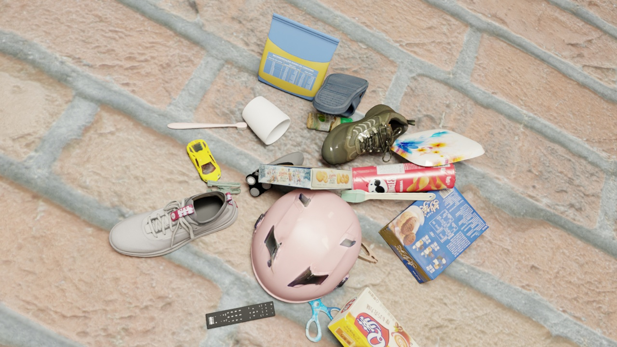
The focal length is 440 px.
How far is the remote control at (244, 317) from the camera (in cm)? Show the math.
Edges: (206, 321), (274, 308)
Actual size parallel to the image plane ≈ 14.3 cm
Apparent size = √((274 − 206)² + (321 − 308)²) = 69 px
Distance from the camera = focal length × actual size ÷ apparent size = 440 × 14.3 ÷ 69 = 91.2 cm
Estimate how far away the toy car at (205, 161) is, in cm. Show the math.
Edges: (193, 140), (215, 181)
Actual size parallel to the image plane ≈ 10.4 cm
Apparent size = √((215 − 193)² + (181 − 140)²) = 47 px
Distance from the camera = focal length × actual size ÷ apparent size = 440 × 10.4 ÷ 47 = 97.4 cm
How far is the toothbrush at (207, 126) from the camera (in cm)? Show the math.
Edges: (167, 126), (247, 126)
Actual size parallel to the image plane ≈ 18.7 cm
Apparent size = 247 − 167 = 80 px
Distance from the camera = focal length × actual size ÷ apparent size = 440 × 18.7 ÷ 80 = 102.8 cm
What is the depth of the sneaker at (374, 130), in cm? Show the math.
Edges: (330, 164), (413, 120)
Actual size parallel to the image plane ≈ 22.0 cm
Apparent size = √((413 − 330)² + (164 − 120)²) = 94 px
Distance from the camera = focal length × actual size ÷ apparent size = 440 × 22.0 ÷ 94 = 103.0 cm
